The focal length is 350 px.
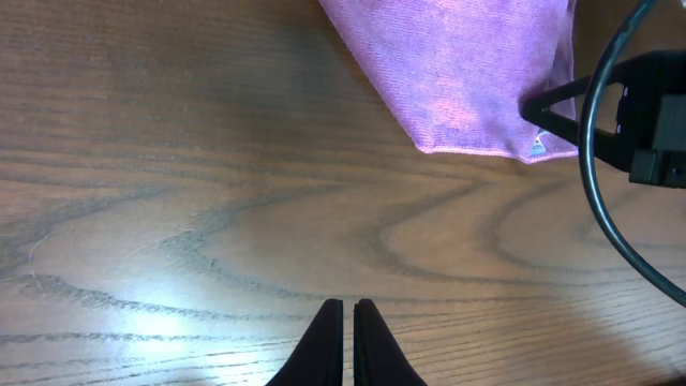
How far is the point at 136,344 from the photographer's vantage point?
7.51 inches

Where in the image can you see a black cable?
(591, 184)

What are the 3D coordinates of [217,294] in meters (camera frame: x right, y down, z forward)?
(-0.076, 0.059, 0.203)

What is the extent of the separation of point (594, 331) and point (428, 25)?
0.291m

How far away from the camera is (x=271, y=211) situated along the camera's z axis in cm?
21.3

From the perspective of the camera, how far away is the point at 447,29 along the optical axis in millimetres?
214

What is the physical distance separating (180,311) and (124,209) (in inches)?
2.55

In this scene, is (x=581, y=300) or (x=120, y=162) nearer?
(x=120, y=162)

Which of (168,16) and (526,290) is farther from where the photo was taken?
(526,290)

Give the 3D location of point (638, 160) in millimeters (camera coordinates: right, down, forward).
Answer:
(148, -17, 174)

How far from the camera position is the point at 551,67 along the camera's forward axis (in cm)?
24.4

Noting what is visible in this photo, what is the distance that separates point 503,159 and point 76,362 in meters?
0.300

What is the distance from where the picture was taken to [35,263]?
0.578ft

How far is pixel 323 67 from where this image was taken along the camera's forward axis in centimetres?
22.2

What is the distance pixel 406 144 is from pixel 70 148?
0.644ft

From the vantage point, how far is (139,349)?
191 millimetres

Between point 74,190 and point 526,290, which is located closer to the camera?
point 74,190

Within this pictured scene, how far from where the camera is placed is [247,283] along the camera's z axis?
0.685ft
